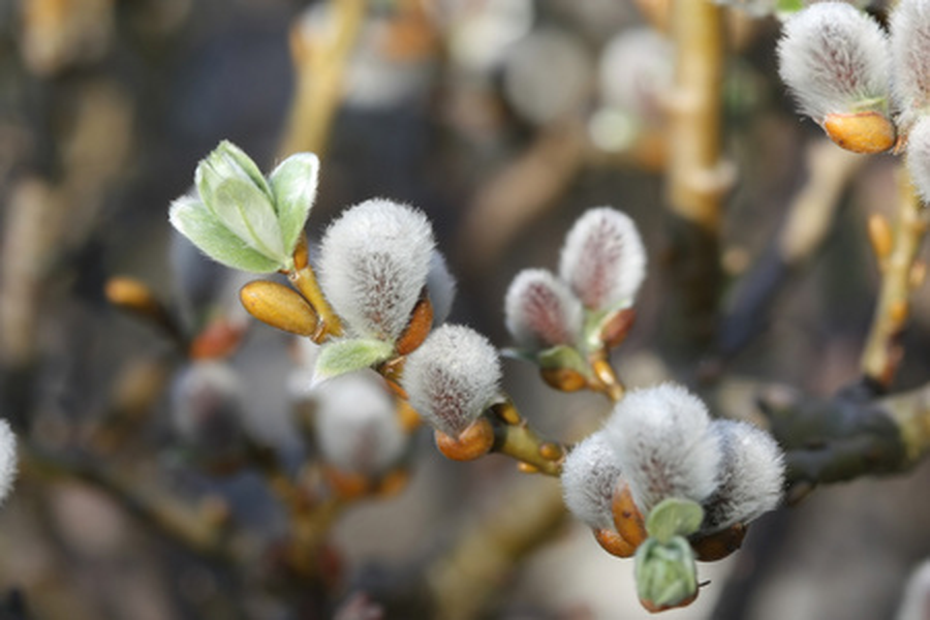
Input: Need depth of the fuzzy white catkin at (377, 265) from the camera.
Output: about 18.7 cm
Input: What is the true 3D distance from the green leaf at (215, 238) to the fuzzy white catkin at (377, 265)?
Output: about 2.0 cm
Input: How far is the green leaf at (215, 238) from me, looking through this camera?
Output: about 19.3 cm
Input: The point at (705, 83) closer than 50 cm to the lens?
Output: yes
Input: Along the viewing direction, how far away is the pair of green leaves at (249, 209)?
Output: about 19.0 cm
